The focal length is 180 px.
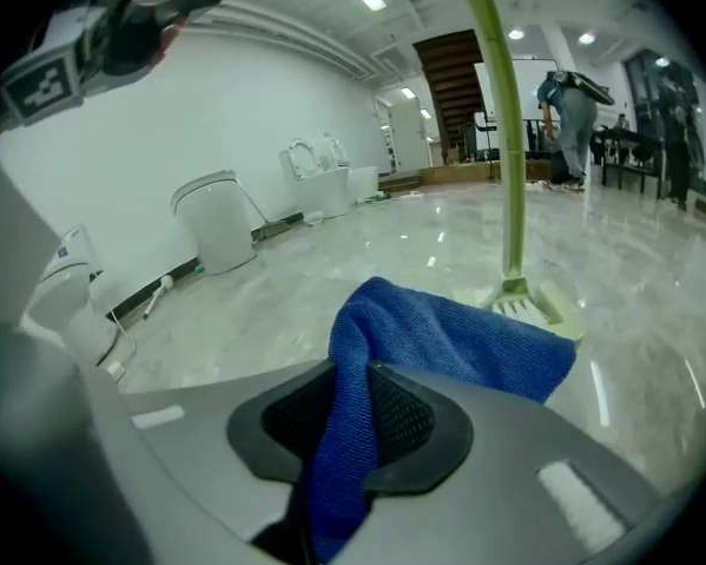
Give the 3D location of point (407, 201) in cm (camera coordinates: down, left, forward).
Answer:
(-67.6, -45.2, 135.3)

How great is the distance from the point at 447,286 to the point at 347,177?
56.29 inches

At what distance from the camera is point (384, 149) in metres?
3.515

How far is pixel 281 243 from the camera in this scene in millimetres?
1072

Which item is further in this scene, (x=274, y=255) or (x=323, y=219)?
(x=323, y=219)

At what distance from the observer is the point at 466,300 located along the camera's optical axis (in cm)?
26.5

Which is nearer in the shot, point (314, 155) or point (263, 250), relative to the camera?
point (263, 250)

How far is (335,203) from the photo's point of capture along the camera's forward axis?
4.633 ft

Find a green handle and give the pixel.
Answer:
(513, 155)

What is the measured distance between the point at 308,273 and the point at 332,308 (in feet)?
0.747

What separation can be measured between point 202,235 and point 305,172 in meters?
1.124

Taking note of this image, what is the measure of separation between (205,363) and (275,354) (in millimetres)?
165

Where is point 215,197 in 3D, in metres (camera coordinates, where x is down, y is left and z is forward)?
(-0.375, 0.627, 0.635)

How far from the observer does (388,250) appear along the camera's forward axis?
20.82 inches

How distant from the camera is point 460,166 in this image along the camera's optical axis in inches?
84.65

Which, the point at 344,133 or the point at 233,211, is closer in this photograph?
the point at 233,211

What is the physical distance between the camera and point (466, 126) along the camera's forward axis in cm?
276.2

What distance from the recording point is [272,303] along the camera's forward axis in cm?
41.8
